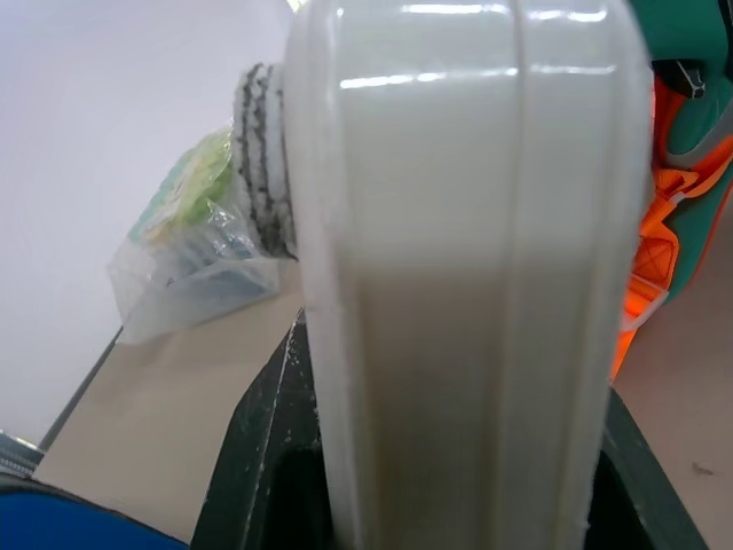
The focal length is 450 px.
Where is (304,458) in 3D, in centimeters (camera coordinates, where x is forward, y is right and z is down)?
(6.0, -0.8, 2.4)

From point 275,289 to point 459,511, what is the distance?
462 millimetres

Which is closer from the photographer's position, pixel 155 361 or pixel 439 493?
pixel 439 493

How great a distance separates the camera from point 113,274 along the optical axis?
1.720 ft

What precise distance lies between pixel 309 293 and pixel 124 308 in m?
0.548

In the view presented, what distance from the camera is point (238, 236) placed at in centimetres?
48.3

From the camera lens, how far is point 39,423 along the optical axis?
2.050 ft

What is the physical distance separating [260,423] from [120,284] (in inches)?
20.55

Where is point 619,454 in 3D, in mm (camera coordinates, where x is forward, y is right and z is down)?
(64, 36, 26)

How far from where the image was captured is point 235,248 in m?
0.484

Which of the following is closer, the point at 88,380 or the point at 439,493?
the point at 439,493

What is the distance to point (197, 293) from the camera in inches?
20.20

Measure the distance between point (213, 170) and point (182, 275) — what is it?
13.0 centimetres

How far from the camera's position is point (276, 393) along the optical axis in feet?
0.220

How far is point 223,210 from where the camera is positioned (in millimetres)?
482

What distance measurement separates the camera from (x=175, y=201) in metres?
0.507

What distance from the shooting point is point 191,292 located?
51.1cm

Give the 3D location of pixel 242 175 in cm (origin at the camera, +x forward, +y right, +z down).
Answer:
(6.0, -1.7, -1.3)

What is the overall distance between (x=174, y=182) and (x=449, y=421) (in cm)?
57.3

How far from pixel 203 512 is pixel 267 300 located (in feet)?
1.511
